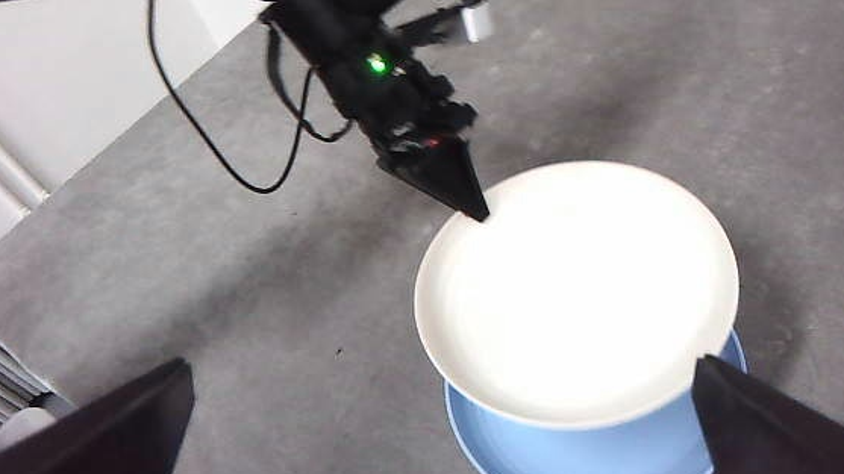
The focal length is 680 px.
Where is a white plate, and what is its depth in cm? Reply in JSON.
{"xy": [567, 311], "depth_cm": 44.7}
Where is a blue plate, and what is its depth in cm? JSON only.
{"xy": [628, 470], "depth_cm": 43.2}
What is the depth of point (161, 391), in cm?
11.1
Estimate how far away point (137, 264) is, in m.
0.689
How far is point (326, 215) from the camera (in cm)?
66.1
